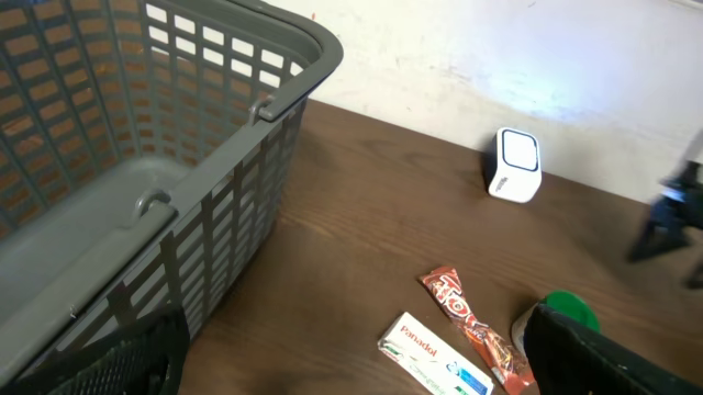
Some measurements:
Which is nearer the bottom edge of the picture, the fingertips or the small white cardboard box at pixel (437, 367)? the small white cardboard box at pixel (437, 367)
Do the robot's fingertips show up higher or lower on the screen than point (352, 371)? higher
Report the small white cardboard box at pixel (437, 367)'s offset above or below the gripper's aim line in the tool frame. down 0.273 metres
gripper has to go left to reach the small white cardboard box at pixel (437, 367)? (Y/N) N
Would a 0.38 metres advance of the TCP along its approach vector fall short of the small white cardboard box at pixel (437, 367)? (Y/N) N
